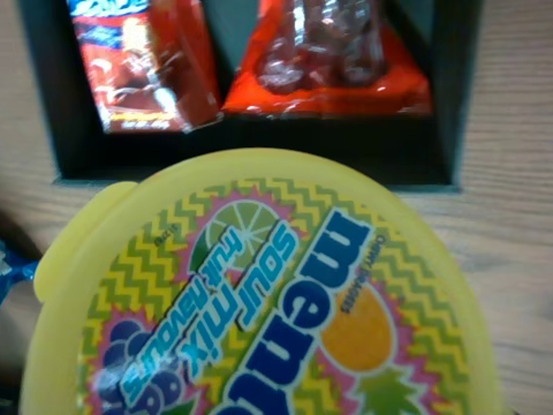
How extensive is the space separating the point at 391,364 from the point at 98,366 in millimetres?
41

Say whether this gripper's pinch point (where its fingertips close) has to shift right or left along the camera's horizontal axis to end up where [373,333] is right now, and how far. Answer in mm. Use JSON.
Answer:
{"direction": "right", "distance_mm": 21}

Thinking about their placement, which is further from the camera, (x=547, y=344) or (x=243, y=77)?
(x=547, y=344)

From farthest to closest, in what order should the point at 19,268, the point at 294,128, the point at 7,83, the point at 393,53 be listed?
1. the point at 19,268
2. the point at 7,83
3. the point at 294,128
4. the point at 393,53

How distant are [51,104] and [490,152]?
0.244 m

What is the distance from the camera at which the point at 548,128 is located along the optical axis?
0.216 metres

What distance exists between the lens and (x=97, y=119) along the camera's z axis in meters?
0.214

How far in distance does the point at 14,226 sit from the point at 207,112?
8.73 inches

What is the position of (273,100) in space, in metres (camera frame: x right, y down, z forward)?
(-0.002, -0.057, 0.199)

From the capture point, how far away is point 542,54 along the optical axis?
0.203 meters

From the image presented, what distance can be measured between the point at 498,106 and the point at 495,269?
10.3 cm

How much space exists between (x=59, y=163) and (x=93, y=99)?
0.045 metres

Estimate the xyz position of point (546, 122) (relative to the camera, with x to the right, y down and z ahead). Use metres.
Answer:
(0.148, -0.046, 0.215)

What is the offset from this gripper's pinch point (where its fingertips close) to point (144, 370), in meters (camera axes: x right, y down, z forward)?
(-0.011, -0.012, -0.044)

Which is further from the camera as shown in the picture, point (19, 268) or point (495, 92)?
point (19, 268)

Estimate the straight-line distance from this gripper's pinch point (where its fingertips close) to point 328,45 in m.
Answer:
0.141

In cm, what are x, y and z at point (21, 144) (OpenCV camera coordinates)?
(-19.7, -4.9, 27.3)

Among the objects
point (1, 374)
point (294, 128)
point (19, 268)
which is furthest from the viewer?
point (1, 374)

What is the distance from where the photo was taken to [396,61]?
0.596ft

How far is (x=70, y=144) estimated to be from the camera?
19.8cm

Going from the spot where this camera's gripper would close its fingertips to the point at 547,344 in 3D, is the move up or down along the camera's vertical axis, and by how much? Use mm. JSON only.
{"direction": "down", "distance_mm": 57}

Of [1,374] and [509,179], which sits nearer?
[509,179]

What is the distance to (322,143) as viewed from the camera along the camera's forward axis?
22.5 centimetres

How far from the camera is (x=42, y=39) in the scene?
0.576 feet

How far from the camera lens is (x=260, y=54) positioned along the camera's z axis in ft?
0.633

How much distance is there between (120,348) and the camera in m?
0.051

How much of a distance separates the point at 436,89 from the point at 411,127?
22 mm
